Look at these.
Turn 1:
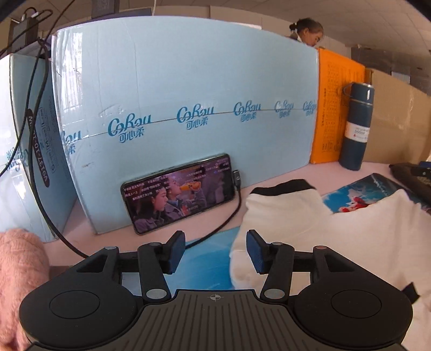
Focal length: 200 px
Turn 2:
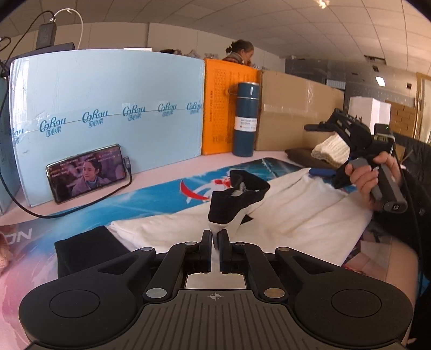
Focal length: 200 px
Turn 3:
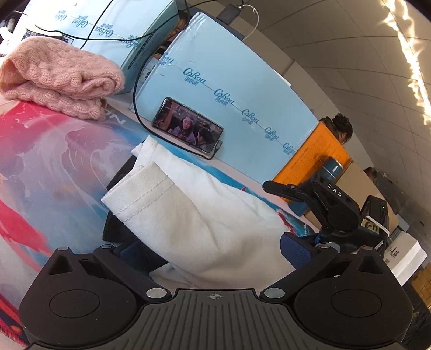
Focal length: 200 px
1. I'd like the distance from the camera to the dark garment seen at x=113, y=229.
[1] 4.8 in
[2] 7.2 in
[1]
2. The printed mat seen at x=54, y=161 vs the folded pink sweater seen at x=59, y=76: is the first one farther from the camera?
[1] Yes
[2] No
[2]
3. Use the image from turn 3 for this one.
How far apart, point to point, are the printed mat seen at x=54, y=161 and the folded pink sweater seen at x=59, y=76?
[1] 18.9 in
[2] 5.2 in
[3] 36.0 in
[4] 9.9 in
[2]
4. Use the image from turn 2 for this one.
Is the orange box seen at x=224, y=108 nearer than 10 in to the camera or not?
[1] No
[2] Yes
[1]
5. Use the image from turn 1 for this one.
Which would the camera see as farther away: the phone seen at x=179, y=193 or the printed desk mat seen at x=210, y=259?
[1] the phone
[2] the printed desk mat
[1]
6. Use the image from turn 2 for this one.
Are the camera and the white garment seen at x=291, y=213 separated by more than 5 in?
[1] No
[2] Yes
[2]
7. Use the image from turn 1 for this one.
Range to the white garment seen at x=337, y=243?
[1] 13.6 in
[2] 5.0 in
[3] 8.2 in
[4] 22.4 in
[3]
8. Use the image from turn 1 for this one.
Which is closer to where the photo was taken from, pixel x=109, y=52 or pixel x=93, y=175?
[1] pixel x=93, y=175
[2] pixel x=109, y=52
[2]
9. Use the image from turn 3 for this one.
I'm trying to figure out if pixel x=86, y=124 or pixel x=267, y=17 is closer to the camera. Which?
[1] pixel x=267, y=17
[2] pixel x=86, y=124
[2]
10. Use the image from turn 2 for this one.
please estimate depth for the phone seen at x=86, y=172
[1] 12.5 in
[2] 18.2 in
[1]
